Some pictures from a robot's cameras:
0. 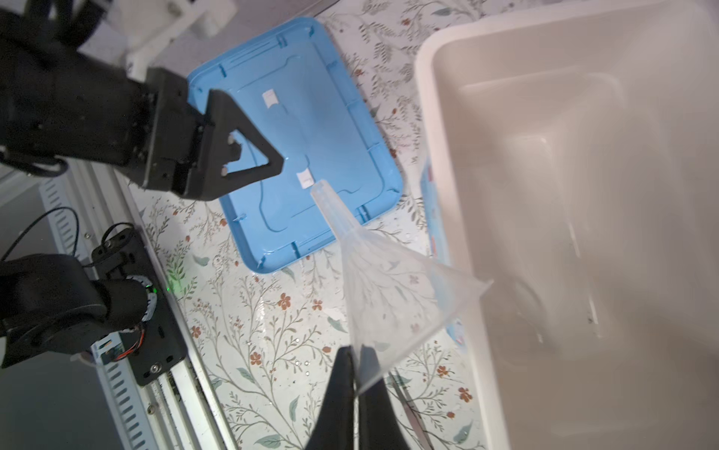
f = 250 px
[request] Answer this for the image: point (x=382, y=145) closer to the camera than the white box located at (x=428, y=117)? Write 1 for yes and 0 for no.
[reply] 0
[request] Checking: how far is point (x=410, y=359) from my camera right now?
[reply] 12.7 in
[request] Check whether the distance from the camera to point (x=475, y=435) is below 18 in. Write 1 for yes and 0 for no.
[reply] 1
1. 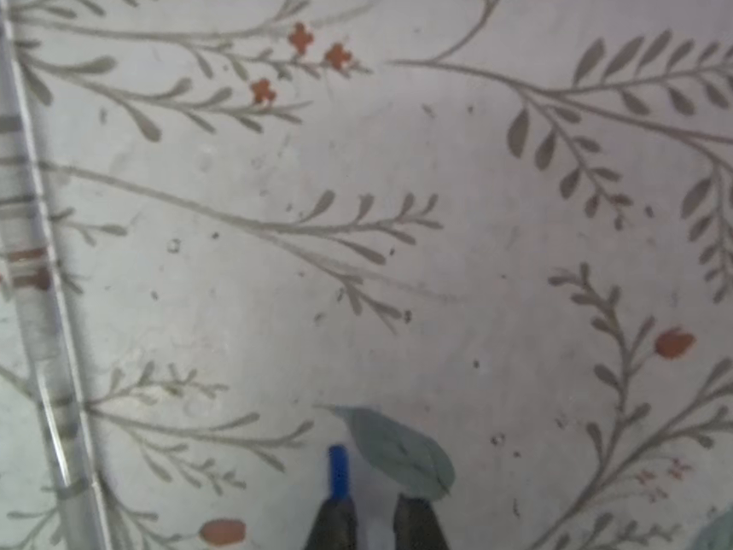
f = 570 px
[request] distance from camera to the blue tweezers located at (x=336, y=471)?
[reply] 4.2 in
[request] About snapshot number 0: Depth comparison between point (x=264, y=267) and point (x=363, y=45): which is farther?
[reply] point (x=363, y=45)
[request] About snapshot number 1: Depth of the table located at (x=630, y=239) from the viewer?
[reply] 3.8 in
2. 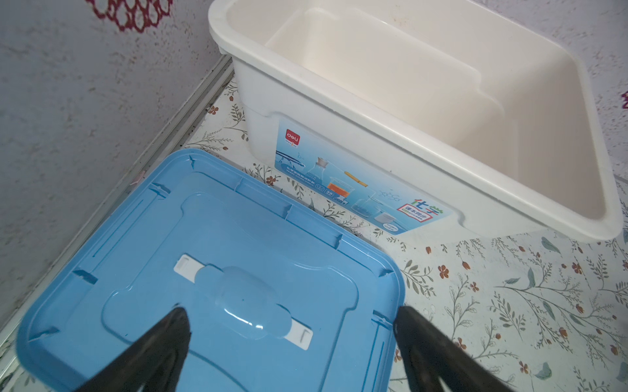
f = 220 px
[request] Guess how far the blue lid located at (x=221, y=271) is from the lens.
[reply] 9.7 in
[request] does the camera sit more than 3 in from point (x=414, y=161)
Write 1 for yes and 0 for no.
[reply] 1
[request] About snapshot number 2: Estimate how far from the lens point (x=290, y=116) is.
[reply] 7.9 in
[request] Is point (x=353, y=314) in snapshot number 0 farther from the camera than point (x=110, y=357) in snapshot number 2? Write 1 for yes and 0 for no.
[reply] 0
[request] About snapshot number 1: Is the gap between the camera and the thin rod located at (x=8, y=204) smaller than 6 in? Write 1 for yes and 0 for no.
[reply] 1
